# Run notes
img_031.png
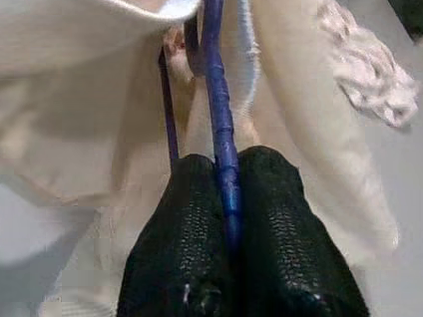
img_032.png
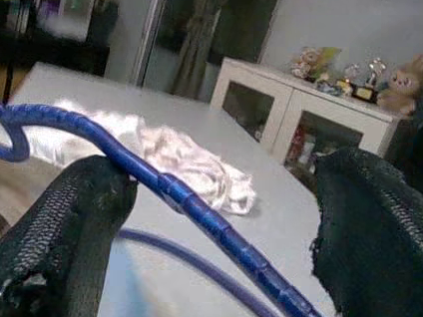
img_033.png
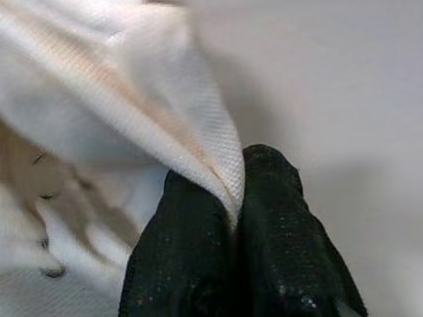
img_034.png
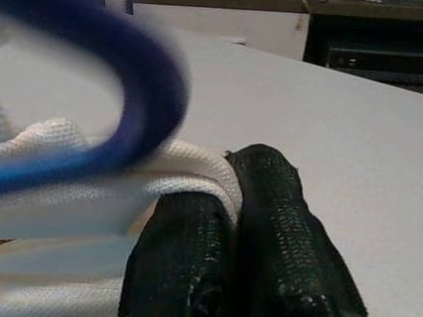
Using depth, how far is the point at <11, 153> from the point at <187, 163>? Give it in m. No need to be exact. I'd say 0.03 meters.
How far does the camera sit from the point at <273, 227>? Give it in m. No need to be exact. Close to 0.07 meters.
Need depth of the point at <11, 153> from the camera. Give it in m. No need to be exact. Roughly 0.06 meters.
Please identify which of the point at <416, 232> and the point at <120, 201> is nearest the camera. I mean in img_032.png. Looks like the point at <416, 232>.
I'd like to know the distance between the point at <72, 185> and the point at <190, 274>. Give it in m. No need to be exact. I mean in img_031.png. About 0.13 meters.
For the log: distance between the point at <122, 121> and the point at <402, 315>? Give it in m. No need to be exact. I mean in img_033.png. Looks like 0.11 meters.
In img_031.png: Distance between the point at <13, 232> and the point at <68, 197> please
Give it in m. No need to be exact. I'd say 0.08 meters.
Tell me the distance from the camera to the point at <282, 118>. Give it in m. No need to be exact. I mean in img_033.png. It's 0.20 meters away.
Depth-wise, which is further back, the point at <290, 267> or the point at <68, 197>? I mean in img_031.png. The point at <68, 197> is the farther one.
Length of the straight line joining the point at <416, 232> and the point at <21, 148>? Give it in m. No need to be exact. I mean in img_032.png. Looks like 0.11 meters.
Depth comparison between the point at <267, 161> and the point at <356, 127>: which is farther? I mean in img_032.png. That's the point at <356, 127>.
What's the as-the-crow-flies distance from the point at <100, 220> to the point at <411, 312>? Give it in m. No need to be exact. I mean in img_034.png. I get 0.21 meters.
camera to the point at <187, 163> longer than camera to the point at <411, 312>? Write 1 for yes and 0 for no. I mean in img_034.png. 0
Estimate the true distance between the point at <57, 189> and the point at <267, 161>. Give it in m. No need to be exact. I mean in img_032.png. The distance is about 1.00 meters.
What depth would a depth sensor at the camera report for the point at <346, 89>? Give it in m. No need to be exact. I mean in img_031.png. Roughly 0.61 meters from the viewpoint.
